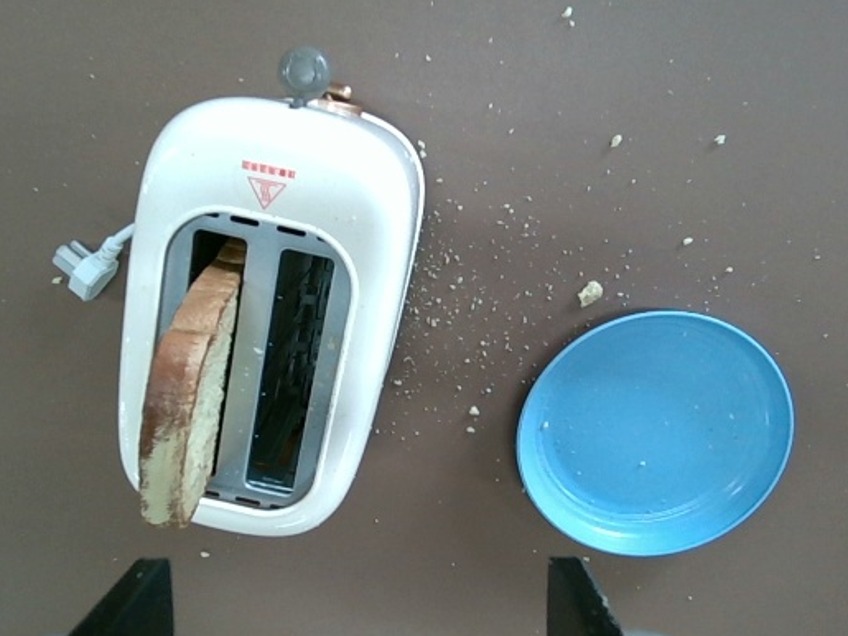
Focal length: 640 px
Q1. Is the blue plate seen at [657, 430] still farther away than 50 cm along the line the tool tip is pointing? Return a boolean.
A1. false

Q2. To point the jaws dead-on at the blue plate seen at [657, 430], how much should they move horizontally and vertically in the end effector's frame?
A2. right: 20.1 cm, down: 4.1 cm

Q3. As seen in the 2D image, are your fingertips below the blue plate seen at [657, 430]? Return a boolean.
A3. true

